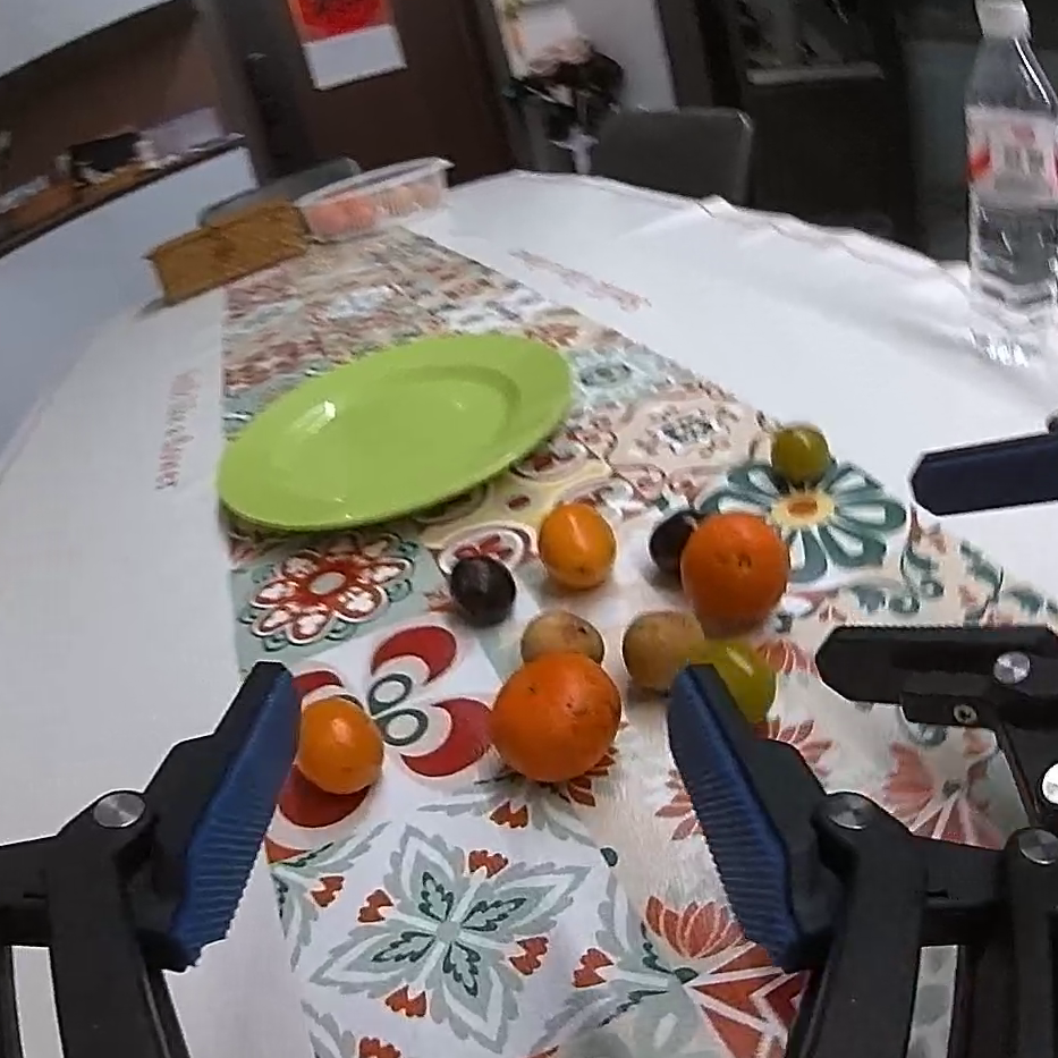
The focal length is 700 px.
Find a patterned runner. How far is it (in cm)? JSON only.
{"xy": [457, 905], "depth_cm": 17.9}
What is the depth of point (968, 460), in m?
0.15
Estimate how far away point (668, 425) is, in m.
0.37
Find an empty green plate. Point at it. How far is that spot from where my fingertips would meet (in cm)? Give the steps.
Where the fingertips would meet: at (481, 676), depth ~ 13.1 cm
Empty green plate: at (396, 430), depth ~ 42.8 cm
Forward = object depth - fingertip depth = 42.8 - 13.1 = 29.7 cm
Right of the fingertips ~ -5.3 cm
Down from the fingertips ~ -7.4 cm
Distance = sqrt(forward**2 + right**2 + down**2) = sqrt(29.7**2 + (-5.3)**2 + (-7.4)**2) = 31.1 cm
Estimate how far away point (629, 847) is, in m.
0.18
